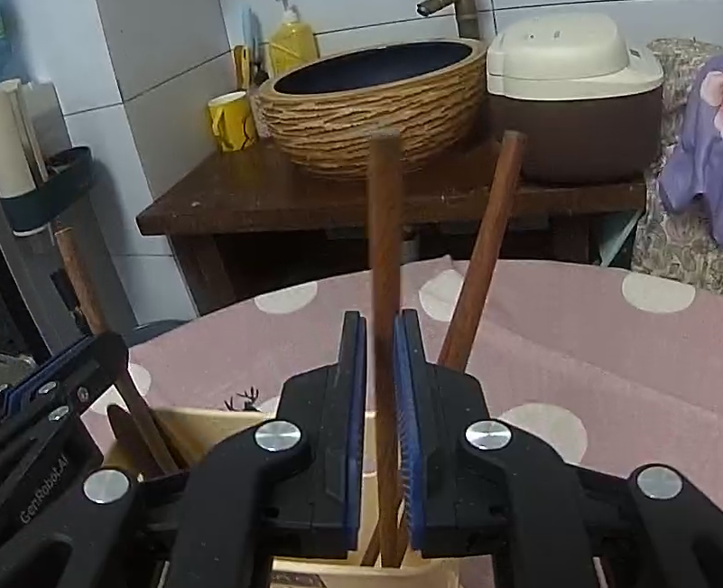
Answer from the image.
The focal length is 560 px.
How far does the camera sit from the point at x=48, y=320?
~0.890 m

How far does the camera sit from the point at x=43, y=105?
~0.838 m

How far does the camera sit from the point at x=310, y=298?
~0.574 m

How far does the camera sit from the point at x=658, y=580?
~0.054 m

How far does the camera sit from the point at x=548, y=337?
~0.447 m

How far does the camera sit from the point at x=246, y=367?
~0.501 m

